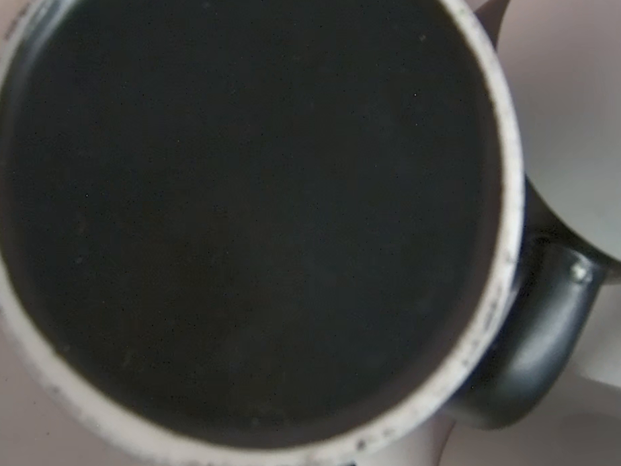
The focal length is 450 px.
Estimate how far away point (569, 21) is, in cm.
7.9
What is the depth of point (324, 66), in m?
0.07
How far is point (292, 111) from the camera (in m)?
0.07
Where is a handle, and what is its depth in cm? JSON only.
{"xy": [533, 337], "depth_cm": 9.8}
